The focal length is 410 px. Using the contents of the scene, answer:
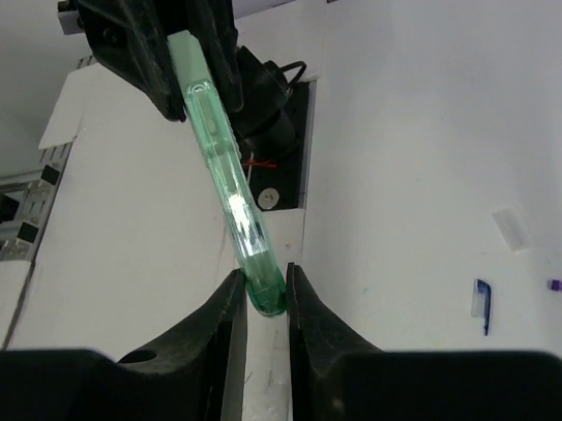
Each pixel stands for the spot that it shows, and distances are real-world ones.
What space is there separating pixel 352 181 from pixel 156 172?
12.62 inches

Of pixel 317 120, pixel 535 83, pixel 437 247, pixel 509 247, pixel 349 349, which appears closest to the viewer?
pixel 349 349

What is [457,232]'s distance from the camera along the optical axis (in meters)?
0.403

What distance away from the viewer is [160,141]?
669mm

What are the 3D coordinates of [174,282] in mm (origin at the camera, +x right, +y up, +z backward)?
(-138, -94, -530)

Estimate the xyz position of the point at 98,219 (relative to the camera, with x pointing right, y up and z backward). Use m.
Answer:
(-0.290, -0.015, -0.651)

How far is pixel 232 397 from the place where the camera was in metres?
0.089

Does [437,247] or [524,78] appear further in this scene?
[524,78]

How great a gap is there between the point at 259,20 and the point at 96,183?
389 mm

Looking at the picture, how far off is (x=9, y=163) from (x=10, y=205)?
67.1 cm

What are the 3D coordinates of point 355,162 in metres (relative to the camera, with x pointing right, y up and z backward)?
(0.089, 0.057, -0.490)

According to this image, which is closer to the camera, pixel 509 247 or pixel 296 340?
pixel 296 340

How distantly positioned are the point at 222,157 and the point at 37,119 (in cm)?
120.3

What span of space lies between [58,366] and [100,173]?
0.732 meters

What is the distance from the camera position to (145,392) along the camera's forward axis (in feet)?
0.146

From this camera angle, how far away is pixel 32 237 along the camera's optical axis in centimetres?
69.2

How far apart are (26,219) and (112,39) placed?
0.665 metres

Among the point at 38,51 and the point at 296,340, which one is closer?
the point at 296,340

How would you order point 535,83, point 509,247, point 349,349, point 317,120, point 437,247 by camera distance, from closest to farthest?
point 349,349
point 509,247
point 437,247
point 535,83
point 317,120

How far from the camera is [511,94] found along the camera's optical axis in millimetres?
442

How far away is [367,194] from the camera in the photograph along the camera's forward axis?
0.465 meters

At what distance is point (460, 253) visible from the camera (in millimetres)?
393

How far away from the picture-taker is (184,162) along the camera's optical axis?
0.623 m
